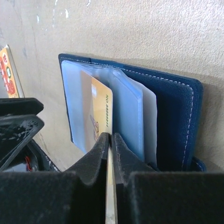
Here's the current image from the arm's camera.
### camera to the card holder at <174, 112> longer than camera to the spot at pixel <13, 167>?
No

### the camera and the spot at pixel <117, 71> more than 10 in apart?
No

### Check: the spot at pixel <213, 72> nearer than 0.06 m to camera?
No

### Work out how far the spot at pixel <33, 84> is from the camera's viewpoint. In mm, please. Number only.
312

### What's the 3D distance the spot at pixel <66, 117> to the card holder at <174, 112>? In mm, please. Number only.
164

